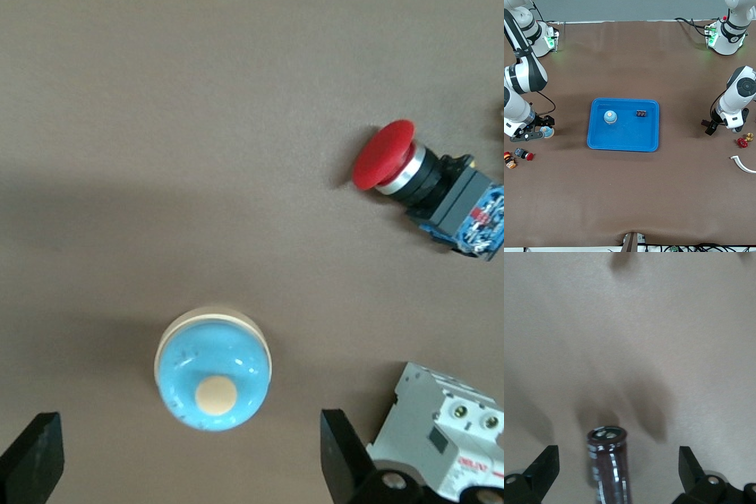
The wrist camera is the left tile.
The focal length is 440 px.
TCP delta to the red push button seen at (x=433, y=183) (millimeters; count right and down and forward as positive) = +112, -90, +52
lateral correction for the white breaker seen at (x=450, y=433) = right
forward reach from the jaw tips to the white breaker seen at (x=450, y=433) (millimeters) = 42
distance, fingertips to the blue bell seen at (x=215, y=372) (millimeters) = 49
